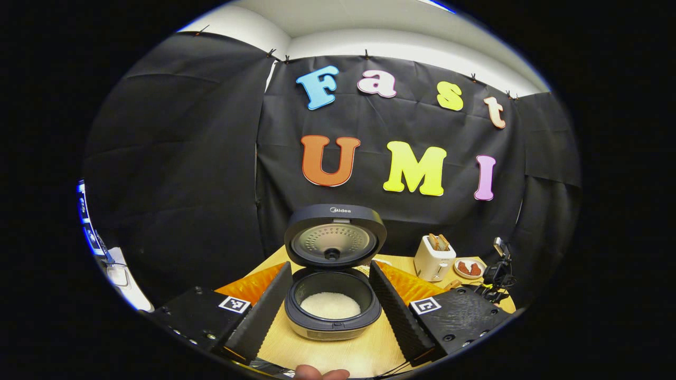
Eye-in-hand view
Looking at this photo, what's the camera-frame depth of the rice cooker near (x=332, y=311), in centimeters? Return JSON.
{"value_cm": 34.2}

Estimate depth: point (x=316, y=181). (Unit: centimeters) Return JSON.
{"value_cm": 85.6}

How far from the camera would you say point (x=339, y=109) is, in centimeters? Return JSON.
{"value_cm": 78.7}

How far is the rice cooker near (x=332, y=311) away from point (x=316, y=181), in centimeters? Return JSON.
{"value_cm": 67.4}

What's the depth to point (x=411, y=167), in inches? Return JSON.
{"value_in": 30.9}

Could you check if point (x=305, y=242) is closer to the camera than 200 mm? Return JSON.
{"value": false}

